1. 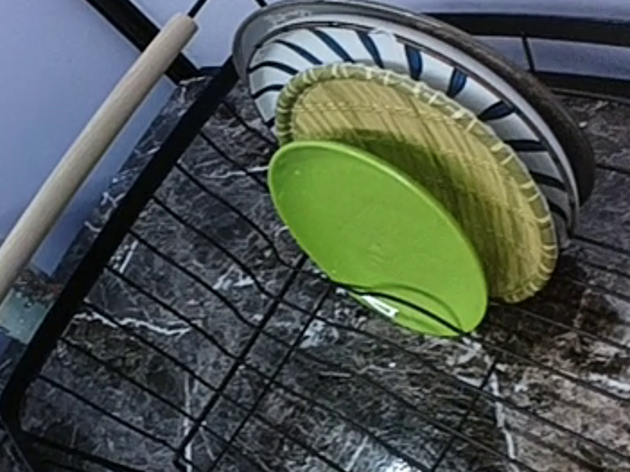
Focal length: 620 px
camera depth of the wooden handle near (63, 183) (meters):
0.330
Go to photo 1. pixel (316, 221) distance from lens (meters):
0.380
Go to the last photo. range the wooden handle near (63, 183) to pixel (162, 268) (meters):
0.253
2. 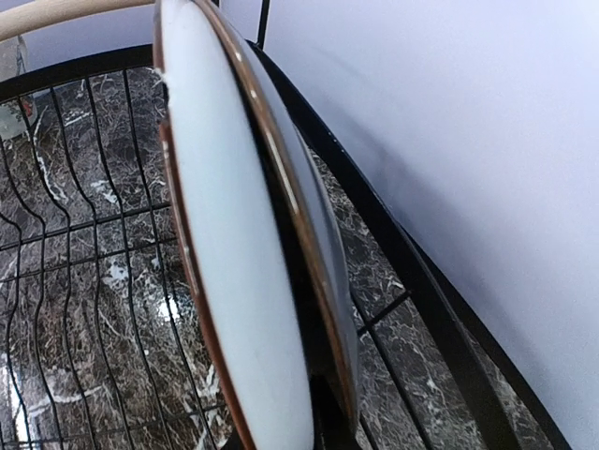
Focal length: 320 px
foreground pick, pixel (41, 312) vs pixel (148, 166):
pixel (41, 312)
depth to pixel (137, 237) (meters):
0.266
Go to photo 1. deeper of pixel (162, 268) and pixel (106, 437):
pixel (162, 268)
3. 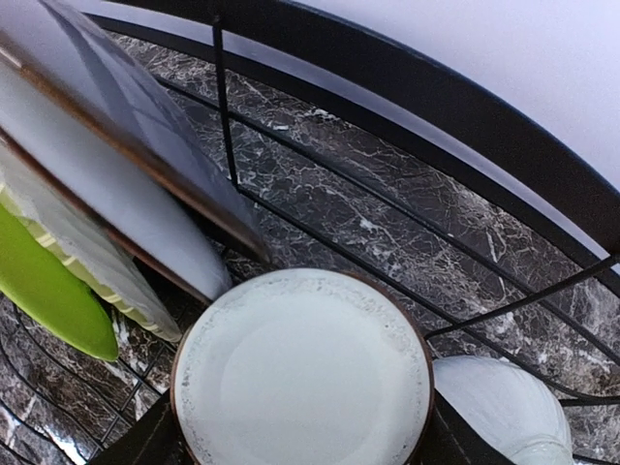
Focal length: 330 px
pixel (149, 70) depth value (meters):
0.255
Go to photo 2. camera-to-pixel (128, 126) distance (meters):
0.356
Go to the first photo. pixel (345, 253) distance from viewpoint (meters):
0.385
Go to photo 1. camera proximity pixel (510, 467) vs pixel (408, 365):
pixel (510, 467)
